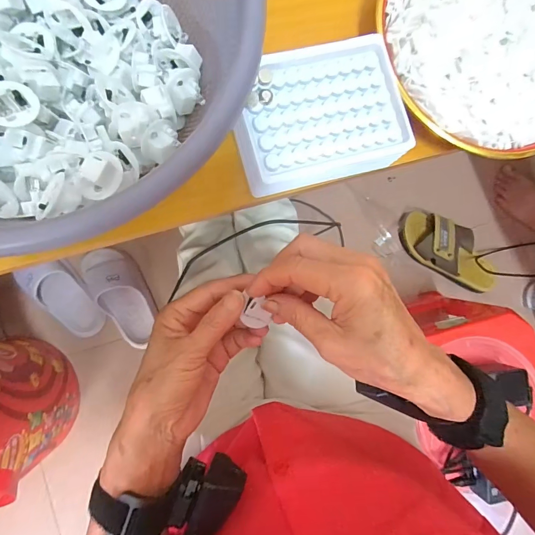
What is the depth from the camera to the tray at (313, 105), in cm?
28.4
